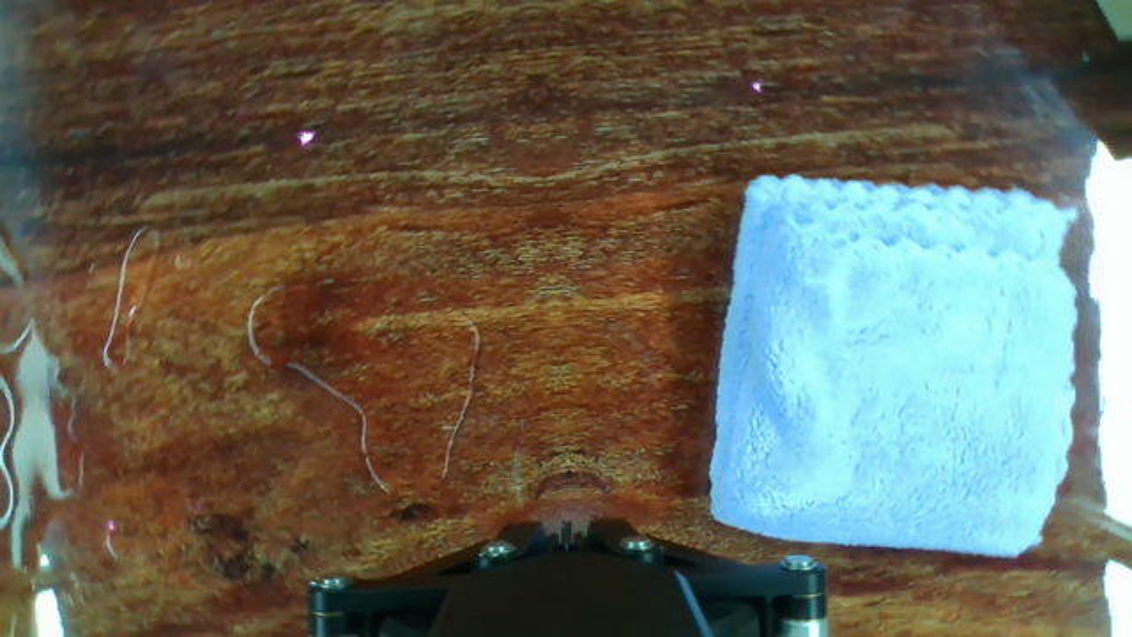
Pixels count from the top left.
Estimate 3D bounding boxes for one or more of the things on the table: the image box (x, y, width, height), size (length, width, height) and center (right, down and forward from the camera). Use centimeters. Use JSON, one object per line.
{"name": "light blue folded towel", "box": [711, 177, 366, 379], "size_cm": [15.8, 14.6, 5.1], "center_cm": [14.4, 2.0, 34.9]}

